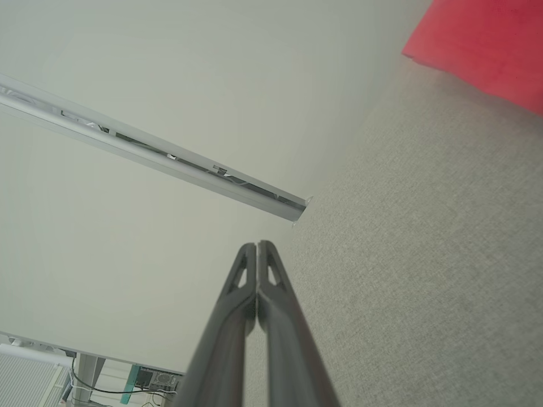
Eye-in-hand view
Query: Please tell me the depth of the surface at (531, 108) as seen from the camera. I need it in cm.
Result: 14.0 centimetres from the camera.
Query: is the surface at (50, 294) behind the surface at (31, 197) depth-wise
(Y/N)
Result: Y
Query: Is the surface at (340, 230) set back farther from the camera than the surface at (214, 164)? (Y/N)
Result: N
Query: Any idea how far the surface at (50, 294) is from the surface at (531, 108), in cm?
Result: About 122.7 centimetres apart.
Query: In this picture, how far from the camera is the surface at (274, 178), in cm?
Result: About 72.7 centimetres from the camera.
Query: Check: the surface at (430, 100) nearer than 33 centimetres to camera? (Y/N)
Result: Y
